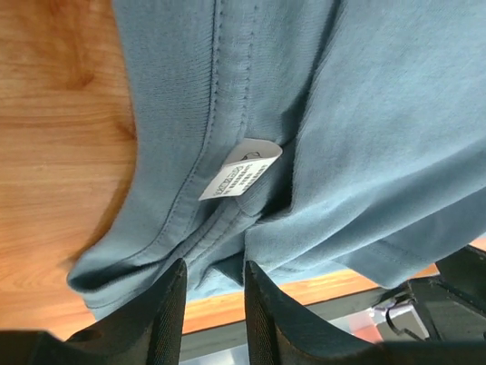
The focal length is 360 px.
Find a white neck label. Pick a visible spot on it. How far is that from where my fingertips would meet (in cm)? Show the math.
Where the fingertips would meet: at (214, 269), depth ≈ 14.9 cm
White neck label: at (240, 170), depth ≈ 10.1 cm
Ahead = object depth − fingertip depth = 10.1 − 14.9 = -4.8 cm
Right of the fingertips ≈ 0.8 cm
Down from the fingertips ≈ -3.5 cm
Total distance = √(ahead² + right² + down²) = √((-4.8)² + 0.8² + (-3.5)²) = 6.0 cm
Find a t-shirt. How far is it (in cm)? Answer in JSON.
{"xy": [393, 118], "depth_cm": 10.7}
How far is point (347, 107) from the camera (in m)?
0.10
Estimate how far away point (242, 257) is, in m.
0.16
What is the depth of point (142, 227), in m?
0.13
